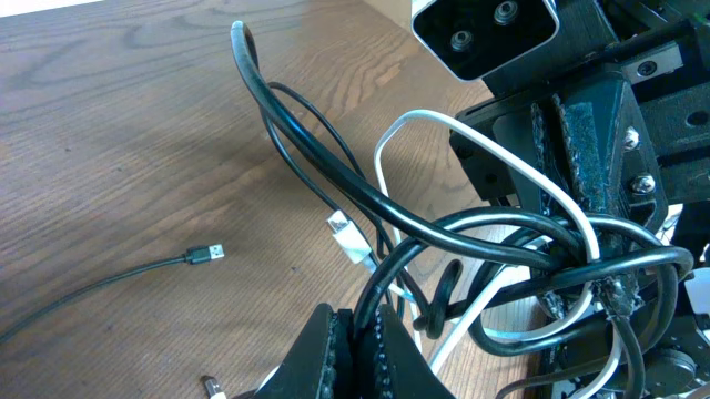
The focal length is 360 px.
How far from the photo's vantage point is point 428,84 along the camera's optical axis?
28.51 inches

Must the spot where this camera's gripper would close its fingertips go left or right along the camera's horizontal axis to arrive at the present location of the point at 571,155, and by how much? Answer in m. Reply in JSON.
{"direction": "right", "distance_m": 0.071}

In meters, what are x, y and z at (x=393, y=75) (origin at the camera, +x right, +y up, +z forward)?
(0.067, 0.238, 0.691)

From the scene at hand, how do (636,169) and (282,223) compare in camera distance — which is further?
(282,223)

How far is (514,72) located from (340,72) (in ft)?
1.685

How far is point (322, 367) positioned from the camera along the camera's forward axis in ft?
0.207

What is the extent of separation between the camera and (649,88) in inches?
5.39

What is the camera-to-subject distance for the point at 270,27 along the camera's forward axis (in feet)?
2.054

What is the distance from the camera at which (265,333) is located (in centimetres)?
31.9

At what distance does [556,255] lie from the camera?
3.77 inches

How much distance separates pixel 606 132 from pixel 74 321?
352mm

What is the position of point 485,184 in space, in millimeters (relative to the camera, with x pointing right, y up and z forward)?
(64, 8, 180)

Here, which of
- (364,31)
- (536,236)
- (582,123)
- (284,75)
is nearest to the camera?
(536,236)

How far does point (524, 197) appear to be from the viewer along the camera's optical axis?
12.1 centimetres

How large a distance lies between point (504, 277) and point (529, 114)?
0.072 meters

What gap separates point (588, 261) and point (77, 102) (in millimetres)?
480

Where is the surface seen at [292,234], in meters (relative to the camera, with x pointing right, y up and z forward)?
(-0.071, -0.038, 0.391)

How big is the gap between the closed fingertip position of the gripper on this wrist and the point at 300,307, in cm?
26.5

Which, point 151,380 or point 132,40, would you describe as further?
point 132,40

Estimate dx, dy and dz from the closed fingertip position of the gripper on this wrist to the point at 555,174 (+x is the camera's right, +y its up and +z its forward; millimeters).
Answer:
(68, 42, 26)

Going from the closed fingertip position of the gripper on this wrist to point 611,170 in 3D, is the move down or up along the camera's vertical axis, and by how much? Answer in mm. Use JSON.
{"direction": "up", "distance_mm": 43}

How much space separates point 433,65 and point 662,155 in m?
0.705

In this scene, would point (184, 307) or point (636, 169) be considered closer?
point (636, 169)

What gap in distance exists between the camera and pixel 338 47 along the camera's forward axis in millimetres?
676

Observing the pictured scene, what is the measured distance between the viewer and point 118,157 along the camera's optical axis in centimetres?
36.4

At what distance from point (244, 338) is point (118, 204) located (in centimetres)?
17.4

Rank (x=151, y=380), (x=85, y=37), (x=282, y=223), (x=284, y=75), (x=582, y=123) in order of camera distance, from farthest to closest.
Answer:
(x=284, y=75) → (x=85, y=37) → (x=282, y=223) → (x=151, y=380) → (x=582, y=123)
